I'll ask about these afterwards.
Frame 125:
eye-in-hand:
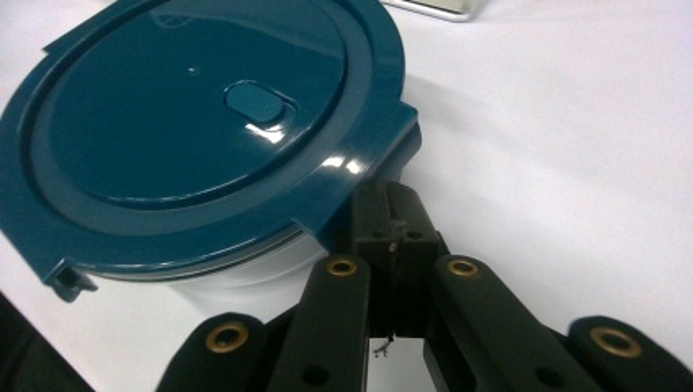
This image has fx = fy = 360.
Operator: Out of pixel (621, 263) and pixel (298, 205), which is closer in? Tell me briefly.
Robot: Pixel (298, 205).
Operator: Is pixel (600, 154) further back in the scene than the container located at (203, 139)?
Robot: yes
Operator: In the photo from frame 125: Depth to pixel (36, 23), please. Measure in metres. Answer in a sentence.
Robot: I'd say 0.292 m.
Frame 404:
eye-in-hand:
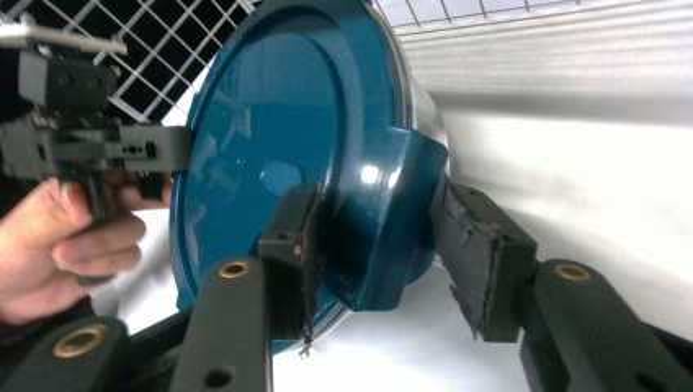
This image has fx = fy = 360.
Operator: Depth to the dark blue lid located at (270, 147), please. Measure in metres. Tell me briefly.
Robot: 0.140 m from the camera.
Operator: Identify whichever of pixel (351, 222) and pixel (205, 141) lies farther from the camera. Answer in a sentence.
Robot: Pixel (205, 141) lies farther out.
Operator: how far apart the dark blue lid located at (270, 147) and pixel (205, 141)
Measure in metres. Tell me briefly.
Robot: Roughly 0.070 m.
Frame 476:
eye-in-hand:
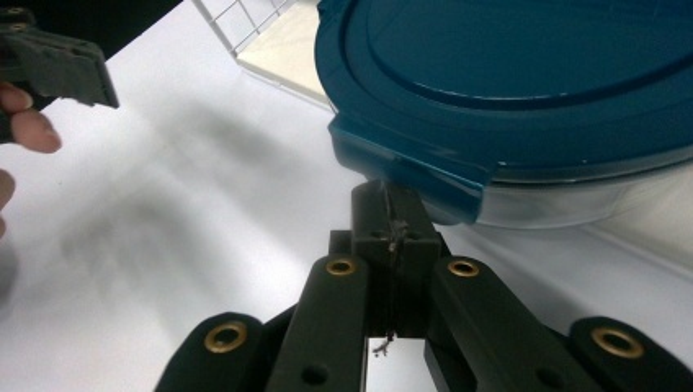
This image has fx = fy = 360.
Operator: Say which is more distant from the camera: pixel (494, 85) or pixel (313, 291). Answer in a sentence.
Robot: My answer is pixel (494, 85).
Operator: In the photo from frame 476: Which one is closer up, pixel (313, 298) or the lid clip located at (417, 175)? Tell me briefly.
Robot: Closer: pixel (313, 298)
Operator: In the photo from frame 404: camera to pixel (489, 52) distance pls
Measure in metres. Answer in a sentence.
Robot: I'd estimate 0.203 m.
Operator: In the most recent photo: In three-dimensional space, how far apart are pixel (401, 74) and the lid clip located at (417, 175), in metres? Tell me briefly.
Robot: Around 0.032 m.
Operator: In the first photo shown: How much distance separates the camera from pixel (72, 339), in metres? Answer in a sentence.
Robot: The camera is 0.154 m from pixel (72, 339).
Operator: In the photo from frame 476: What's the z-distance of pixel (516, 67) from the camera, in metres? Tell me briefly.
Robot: About 0.090 m from the camera.
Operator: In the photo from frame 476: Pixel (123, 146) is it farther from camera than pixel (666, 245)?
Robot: yes
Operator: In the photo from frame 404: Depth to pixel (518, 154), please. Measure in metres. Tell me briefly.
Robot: Roughly 0.158 m.
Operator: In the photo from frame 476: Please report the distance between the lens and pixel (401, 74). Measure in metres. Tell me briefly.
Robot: 0.100 m.
